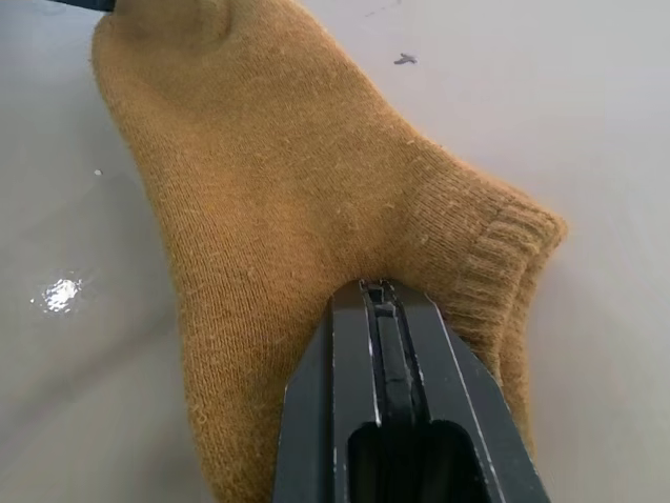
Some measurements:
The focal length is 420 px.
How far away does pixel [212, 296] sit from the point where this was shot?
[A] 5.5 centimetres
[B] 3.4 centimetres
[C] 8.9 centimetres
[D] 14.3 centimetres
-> [C]
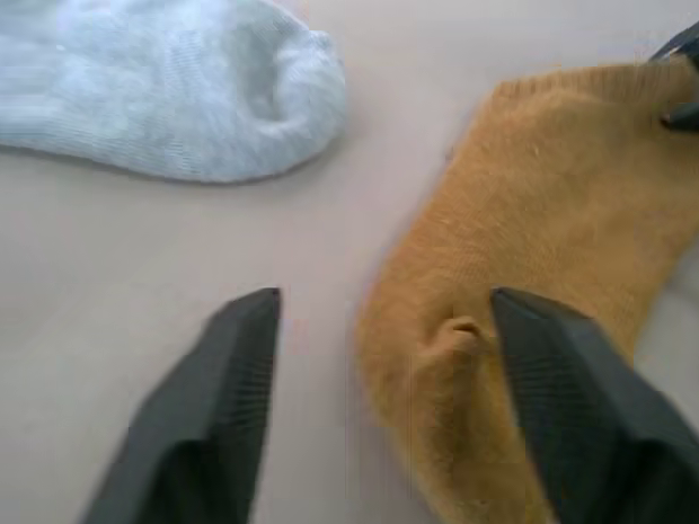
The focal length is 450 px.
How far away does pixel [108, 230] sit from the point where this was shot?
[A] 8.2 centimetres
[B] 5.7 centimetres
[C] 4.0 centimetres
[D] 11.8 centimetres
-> [D]
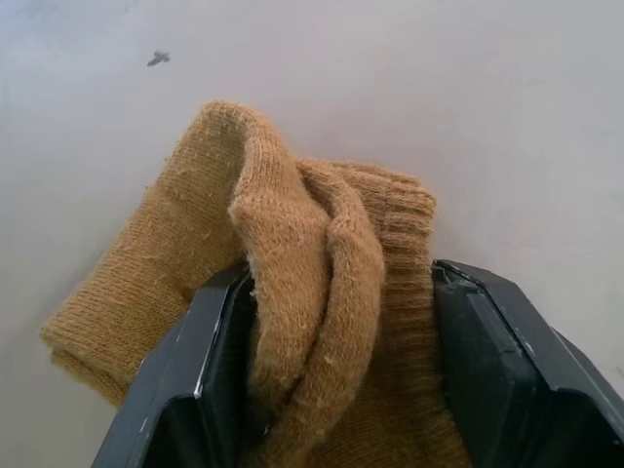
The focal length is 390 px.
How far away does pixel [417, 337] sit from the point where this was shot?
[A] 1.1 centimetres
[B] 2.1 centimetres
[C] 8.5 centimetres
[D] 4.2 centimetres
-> [C]
